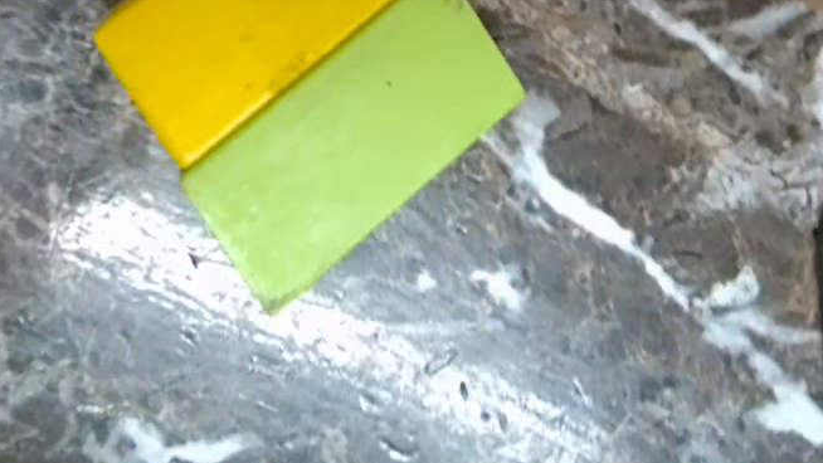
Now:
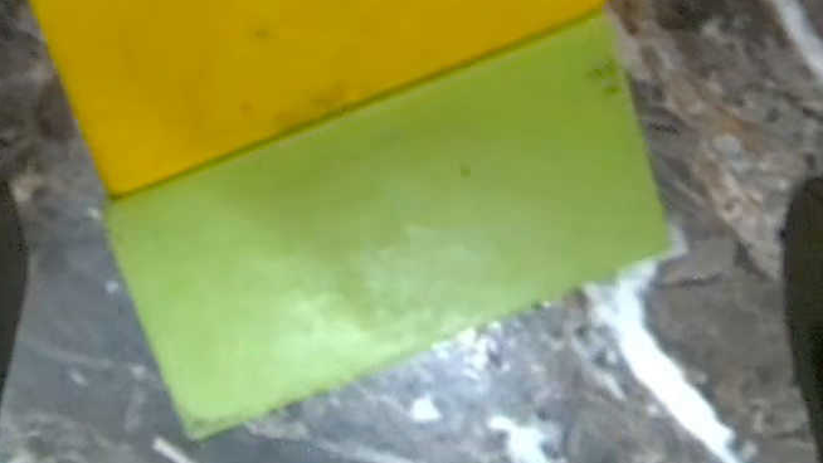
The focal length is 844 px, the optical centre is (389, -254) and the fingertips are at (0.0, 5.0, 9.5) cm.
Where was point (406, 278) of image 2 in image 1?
[371, 169]
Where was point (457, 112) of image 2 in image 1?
[374, 50]
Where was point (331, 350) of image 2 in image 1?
[339, 233]
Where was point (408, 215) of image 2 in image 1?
[362, 124]
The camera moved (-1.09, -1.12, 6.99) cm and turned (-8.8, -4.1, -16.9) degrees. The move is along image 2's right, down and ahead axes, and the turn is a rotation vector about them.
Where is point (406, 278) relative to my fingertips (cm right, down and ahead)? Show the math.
Same point in image 1: (371, 169)
Lens distortion: small
With the camera's turn undone = (371, 169) rotated by (8.8, 4.1, 16.9) degrees = (334, 5)
Shift in y = 5 - 278 = -273 px
Pixels from centre = 5 - (-254) = 259 px
Depth = (focal length * move down - pixels from centre * move ahead) / shift = (844 * (-1.12) - 259 * 6.99) / (-273) = (-945.28 - 1810.41) / (-273) = -2755.69 / (-273) = 10.1 cm
Right of the camera ≈ 0.2 cm
Down from the camera ≈ 6.0 cm
Offset = (right, down, depth) - fingertips = (0.2, 6.0, 10.1) - (0.0, 5.0, 9.5) = (0.2, 1.0, 0.6) cm
Would closing now pinch that exact spot? maybe
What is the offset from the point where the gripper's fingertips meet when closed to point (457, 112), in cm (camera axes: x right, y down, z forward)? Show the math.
Same point in image 1: (374, 50)
Lens distortion: small
With the camera's turn undone = (374, 50) rotated by (8.8, 4.1, 16.9) degrees = (368, -96)
Shift in y = -96 - 112 = -208 px
Pixels from centre = -96 - (-254) = 158 px
Depth = (focal length * move down - pixels from centre * move ahead) / shift = (844 * (-1.12) - 158 * 6.99) / (-208) = (-945.28 - 1104.42) / (-208) = -2049.7 / (-208) = 9.9 cm
Right of the camera ≈ 0.8 cm
Down from the camera ≈ 4.0 cm
Offset = (right, down, depth) - fingertips = (0.8, 4.0, 9.9) - (0.0, 5.0, 9.5) = (0.8, -1.0, 0.4) cm
Would closing now pinch that exact spot? maybe
